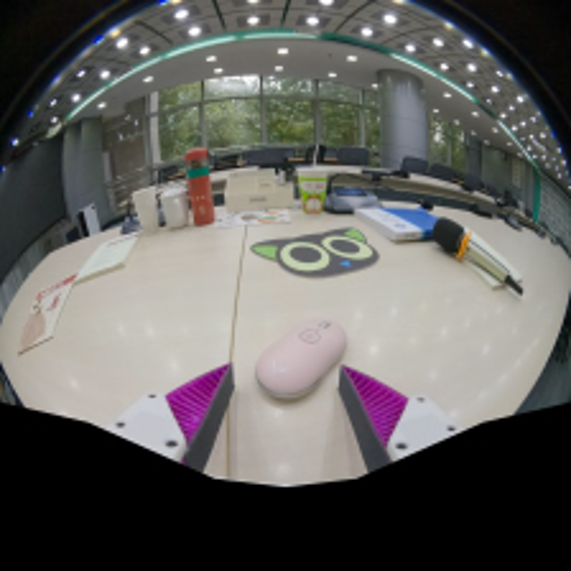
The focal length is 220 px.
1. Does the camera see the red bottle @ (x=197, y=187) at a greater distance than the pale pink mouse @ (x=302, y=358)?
yes
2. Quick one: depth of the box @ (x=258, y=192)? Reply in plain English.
About 655 mm.
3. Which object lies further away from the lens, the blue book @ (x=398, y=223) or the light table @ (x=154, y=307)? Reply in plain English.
The blue book is more distant.
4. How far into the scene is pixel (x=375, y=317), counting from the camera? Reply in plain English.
Around 267 mm.
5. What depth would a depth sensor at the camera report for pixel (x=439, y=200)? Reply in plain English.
Looks like 1867 mm.
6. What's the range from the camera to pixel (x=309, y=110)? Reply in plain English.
Its depth is about 4041 mm.
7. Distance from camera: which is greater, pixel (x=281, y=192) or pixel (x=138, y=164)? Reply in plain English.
pixel (x=138, y=164)
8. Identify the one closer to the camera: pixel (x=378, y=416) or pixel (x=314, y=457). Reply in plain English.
The nearer one is pixel (x=378, y=416).
